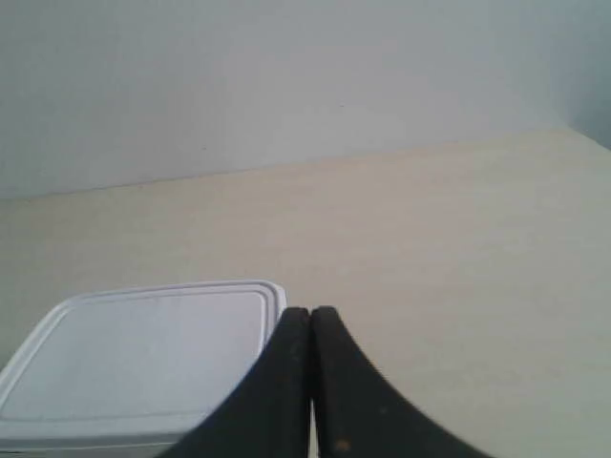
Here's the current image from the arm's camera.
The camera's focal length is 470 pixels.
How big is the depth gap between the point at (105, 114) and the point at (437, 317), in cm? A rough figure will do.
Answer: 24
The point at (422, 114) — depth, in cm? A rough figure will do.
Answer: 66
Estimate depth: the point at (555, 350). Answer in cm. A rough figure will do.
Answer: 35
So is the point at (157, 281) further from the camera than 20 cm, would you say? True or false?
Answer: True
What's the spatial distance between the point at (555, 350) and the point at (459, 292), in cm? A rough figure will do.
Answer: 9
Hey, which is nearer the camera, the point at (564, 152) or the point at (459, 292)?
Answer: point at (459, 292)
